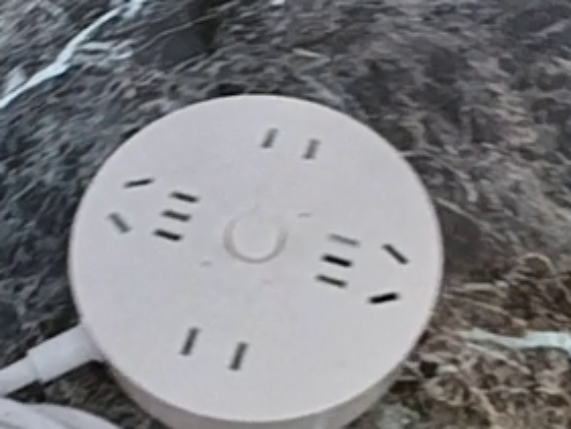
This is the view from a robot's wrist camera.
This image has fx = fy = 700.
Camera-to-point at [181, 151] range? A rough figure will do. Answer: 20 centimeters
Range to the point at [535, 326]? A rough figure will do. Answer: 21 centimeters
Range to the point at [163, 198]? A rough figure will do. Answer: 19 centimeters
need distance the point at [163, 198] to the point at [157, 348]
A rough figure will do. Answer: 4 centimeters
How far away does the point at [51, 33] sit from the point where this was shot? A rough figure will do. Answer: 27 centimeters
